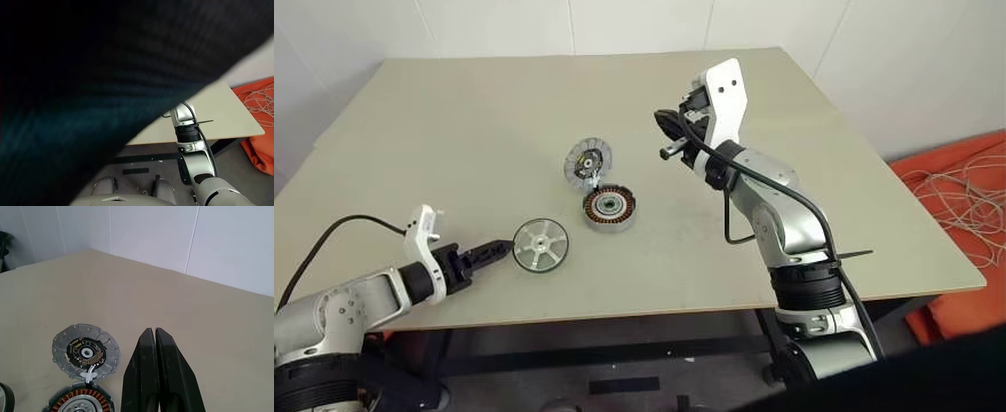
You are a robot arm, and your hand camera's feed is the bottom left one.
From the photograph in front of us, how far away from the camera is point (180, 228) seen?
52.9cm

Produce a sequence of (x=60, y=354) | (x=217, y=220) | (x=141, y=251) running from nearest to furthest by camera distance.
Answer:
(x=60, y=354) → (x=217, y=220) → (x=141, y=251)

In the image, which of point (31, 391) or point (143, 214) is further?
point (143, 214)

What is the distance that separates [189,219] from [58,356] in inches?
20.04

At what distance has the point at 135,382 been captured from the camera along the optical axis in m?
0.07

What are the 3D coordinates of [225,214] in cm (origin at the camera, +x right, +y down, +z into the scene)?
(24.4, -25.6, 45.2)

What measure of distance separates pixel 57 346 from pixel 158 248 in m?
0.49

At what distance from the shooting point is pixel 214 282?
0.58 meters

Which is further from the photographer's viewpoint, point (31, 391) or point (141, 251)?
point (141, 251)

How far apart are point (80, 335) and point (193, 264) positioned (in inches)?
18.34

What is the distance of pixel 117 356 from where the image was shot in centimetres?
22.2

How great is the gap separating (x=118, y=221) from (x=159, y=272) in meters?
0.25

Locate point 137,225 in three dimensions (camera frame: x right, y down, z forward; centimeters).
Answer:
(1.1, -29.8, 60.0)

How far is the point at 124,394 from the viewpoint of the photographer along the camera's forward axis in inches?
2.48

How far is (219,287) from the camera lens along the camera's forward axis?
55.3cm

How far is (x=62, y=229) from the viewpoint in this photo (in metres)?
0.83

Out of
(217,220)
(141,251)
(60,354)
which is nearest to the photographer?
(60,354)

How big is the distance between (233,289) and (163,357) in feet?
1.86

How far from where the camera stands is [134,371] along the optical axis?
0.07m

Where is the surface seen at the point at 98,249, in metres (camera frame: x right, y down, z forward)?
(-0.167, -0.272, 0.768)

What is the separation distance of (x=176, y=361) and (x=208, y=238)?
0.53 m

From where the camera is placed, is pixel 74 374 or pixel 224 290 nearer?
pixel 74 374

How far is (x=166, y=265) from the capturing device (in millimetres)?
608
